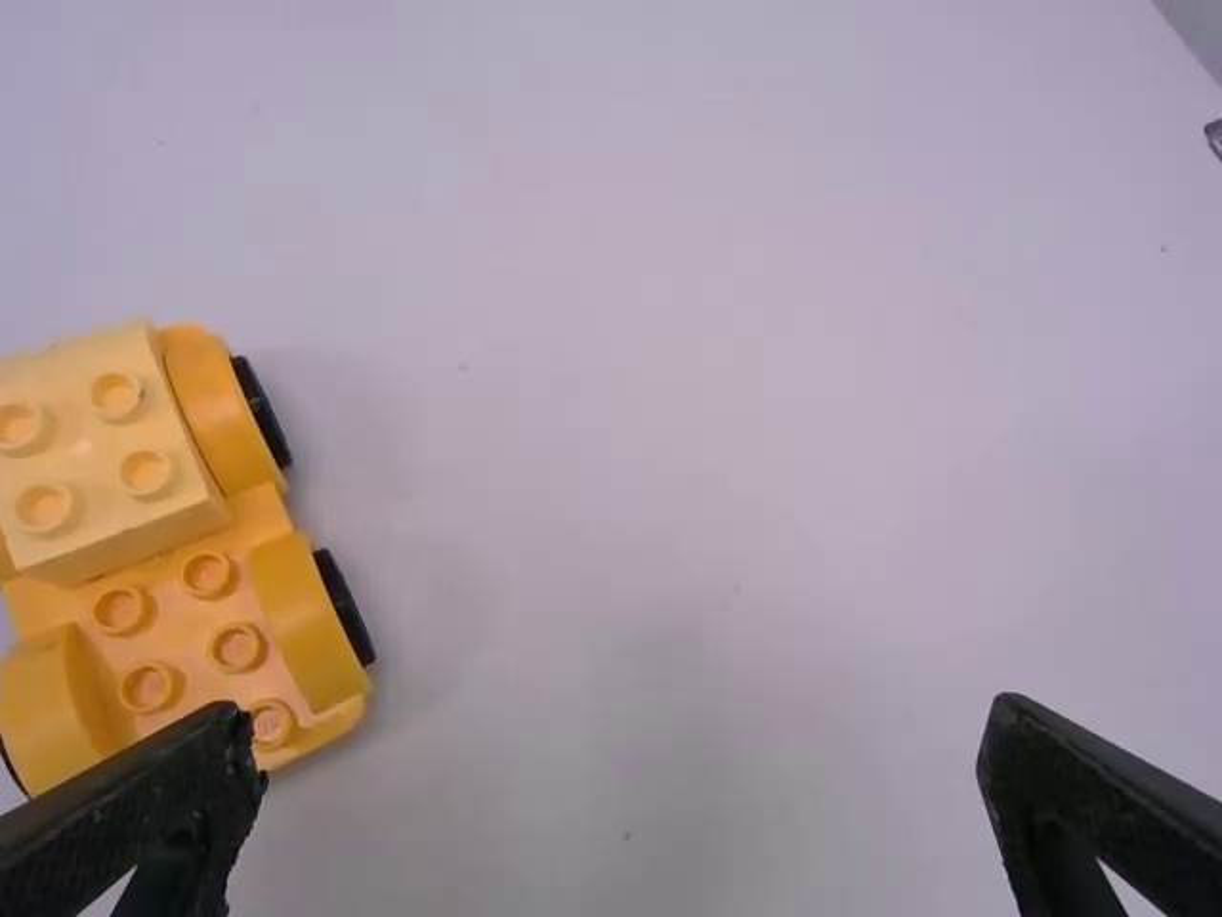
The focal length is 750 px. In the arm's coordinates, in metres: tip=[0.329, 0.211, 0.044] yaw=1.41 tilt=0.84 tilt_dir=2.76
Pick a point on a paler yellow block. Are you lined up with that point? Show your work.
Paler yellow block: pixel (105, 449)
Where the gripper would land, going straight down: (536, 745)
Offset right in the picture: about -0.084 m
Offset up in the picture: about 0.050 m
Picture right, in the arm's axes = (cos(yaw), sin(yaw)) = (cos(1.41), sin(1.41)) = (0.160, 0.987)
Picture up, in the arm's axes = (-sin(yaw), cos(yaw)) = (-0.987, 0.160)
Move = offset right * picture right + offset up * picture up = -0.084 * (0.160, 0.987) + 0.050 * (-0.987, 0.160) = (-0.063, -0.075) m
New position = tip + move = (0.329, 0.211) + (-0.063, -0.075) = (0.266, 0.136) m
Distance to move = sqrt((-0.063)^2 + (-0.075)^2) = 0.098 m
Lined up (within 0.02 m)? 0.098 >= 0.02, so no
